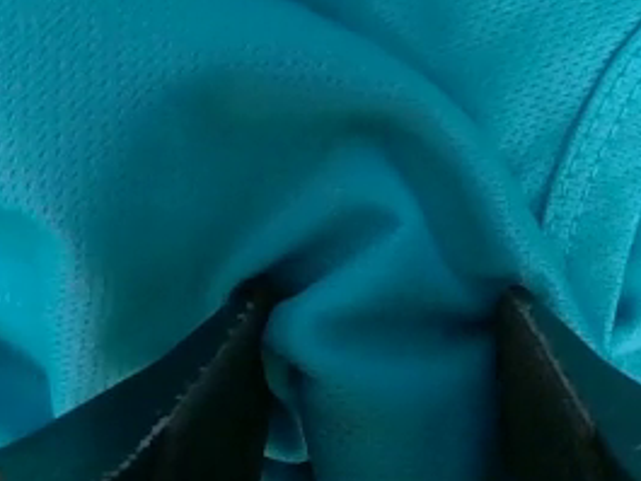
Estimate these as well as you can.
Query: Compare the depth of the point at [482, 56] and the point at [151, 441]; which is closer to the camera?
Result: Looks like the point at [151, 441].
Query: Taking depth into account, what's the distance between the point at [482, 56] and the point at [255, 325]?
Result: Roughly 1.9in.
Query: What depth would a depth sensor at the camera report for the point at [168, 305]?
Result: Estimated at 5.4in.
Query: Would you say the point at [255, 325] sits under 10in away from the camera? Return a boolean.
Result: True
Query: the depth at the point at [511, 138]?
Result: Approximately 5.3in.
